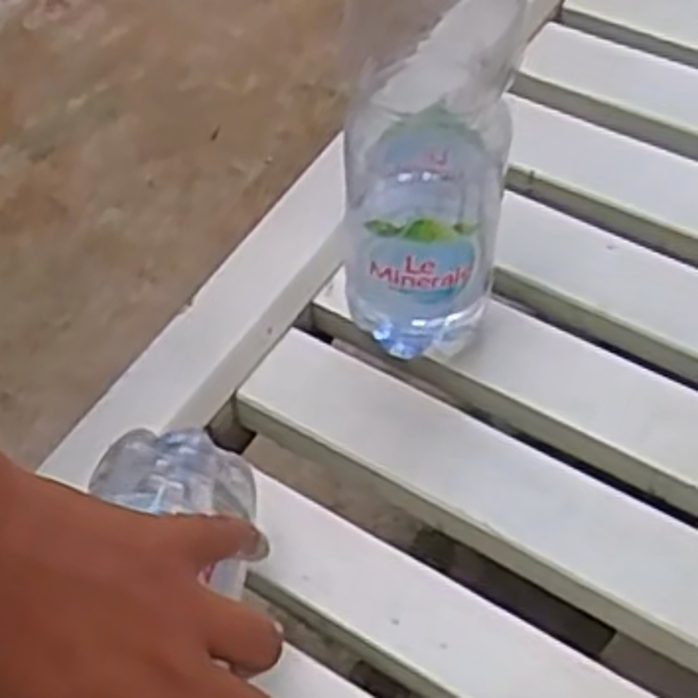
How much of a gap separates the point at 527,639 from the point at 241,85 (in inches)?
37.03

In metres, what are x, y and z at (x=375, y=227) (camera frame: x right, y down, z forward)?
(0.011, -0.050, 0.468)

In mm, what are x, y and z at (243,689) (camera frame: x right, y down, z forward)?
(-34, 111, 365)

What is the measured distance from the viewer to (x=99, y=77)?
4.130 ft

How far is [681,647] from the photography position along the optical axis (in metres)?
0.460

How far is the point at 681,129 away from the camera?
0.640 meters

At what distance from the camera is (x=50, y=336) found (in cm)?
102.4

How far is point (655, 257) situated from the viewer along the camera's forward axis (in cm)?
58.4

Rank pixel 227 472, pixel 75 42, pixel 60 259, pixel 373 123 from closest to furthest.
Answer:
pixel 227 472
pixel 373 123
pixel 60 259
pixel 75 42

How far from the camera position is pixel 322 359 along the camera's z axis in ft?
1.799

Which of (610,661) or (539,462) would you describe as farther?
(539,462)

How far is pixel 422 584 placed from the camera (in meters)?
0.471

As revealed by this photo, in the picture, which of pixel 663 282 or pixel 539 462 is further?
pixel 663 282

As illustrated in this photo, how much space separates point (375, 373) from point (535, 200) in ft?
0.475

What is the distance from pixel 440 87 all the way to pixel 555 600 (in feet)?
0.712

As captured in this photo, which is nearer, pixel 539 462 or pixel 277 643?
pixel 277 643

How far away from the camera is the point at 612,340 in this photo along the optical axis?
0.553 metres

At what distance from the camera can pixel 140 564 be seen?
1.123ft

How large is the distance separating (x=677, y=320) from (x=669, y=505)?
0.323 feet

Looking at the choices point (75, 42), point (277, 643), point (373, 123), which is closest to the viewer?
point (277, 643)

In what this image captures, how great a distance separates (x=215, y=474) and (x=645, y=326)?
0.769ft

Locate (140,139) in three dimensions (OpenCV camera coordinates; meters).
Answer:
(-0.225, -0.227, 1.213)

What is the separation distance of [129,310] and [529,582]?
678 mm
